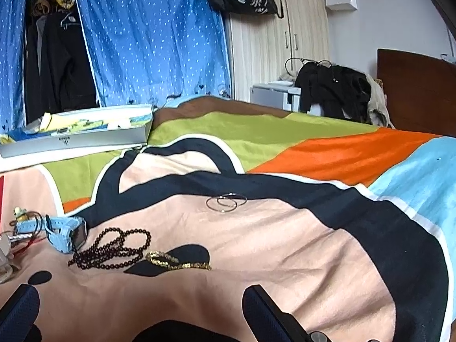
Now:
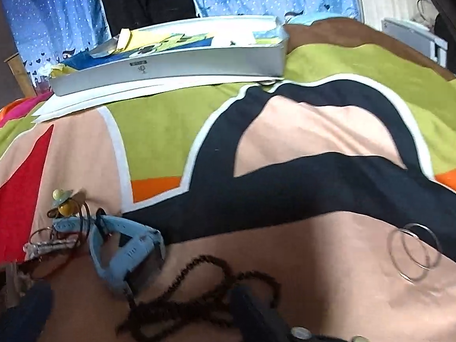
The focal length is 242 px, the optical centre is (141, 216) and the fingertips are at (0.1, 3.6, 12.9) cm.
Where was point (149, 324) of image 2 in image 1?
[85, 259]
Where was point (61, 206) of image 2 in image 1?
[20, 217]
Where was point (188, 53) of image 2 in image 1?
[92, 133]
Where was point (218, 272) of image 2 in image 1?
[116, 233]
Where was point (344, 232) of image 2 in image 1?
[177, 202]
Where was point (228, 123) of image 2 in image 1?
[114, 169]
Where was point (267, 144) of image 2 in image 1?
[136, 176]
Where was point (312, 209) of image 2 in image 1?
[161, 198]
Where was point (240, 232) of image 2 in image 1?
[125, 214]
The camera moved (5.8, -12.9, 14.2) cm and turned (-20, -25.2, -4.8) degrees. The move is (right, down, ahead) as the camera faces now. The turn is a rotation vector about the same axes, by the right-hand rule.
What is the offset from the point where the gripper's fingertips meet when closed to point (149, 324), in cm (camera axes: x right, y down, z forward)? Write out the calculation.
Match in image 1: (85, 259)
Lens distortion: small
With the camera's turn undone = (85, 259) rotated by (20, 25.2, 4.8) degrees = (194, 172)
Parallax in y = 172 - 324 = -152 px
Pixels from centre = 172 - 216 = -44 px
Depth = (focal length × move down - pixels from centre × move ahead) / parallax = (242 × (-12.9) - (-44) × 14.2) / (-152) = (-3121.8 - (-624.8)) / (-152) = -2497 / (-152) = 16.4 cm
Right of the camera ≈ 0.6 cm
Down from the camera ≈ 7.8 cm
Offset = (right, down, depth) - fingertips = (0.6, 7.8, 16.4) - (0.1, 3.6, 12.9) = (0.5, 4.2, 3.5) cm
Between the fingers? no
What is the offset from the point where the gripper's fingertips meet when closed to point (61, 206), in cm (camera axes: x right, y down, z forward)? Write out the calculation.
Match in image 1: (20, 217)
Lens distortion: large, but it has little effect on this depth
With the camera's turn undone = (20, 217) rotated by (20, 25.2, 4.8) degrees = (136, 127)
Parallax in y = 127 - 206 = -79 px
Pixels from centre = 127 - 216 = -89 px
Depth = (focal length × move down - pixels from centre × move ahead) / parallax = (242 × (-12.9) - (-89) × 14.2) / (-79) = (-3121.8 - (-1263.8)) / (-79) = -1858 / (-79) = 23.5 cm
Right of the camera ≈ -8.1 cm
Down from the camera ≈ -1.0 cm
Offset = (right, down, depth) - fingertips = (-8.1, -1.0, 23.5) - (0.1, 3.6, 12.9) = (-8.2, -4.6, 10.6) cm
Between the fingers? no
